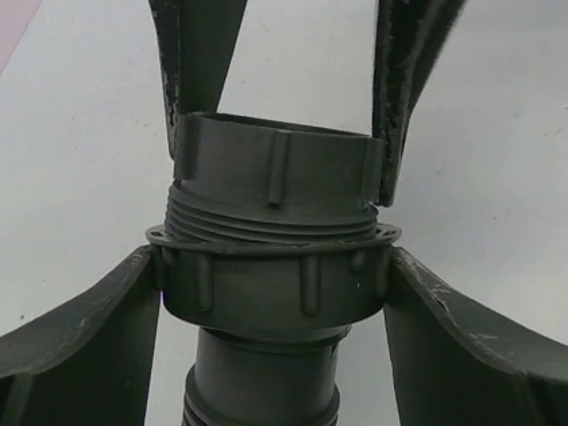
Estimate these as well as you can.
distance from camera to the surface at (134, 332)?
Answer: roughly 4.6 in
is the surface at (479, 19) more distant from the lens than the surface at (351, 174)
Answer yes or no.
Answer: yes
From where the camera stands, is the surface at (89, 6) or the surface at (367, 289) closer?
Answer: the surface at (367, 289)
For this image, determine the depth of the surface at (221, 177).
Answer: roughly 4.6 in
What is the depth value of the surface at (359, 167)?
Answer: roughly 4.8 in
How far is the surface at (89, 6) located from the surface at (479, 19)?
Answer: roughly 19.4 in
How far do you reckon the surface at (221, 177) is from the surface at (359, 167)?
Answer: roughly 1.3 in
